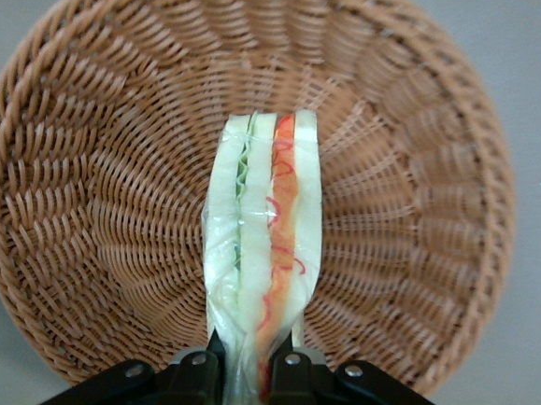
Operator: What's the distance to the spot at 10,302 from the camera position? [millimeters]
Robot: Its depth is about 220 mm.
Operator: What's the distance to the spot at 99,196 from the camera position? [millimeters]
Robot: Its depth is about 245 mm.
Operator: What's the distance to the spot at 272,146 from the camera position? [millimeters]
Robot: Its depth is about 160 mm.
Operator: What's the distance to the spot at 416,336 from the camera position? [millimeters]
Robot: Its depth is about 218 mm.
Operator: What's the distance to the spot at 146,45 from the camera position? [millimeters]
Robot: Its depth is about 201 mm.
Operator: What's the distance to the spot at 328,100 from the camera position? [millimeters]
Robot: Its depth is about 214 mm.
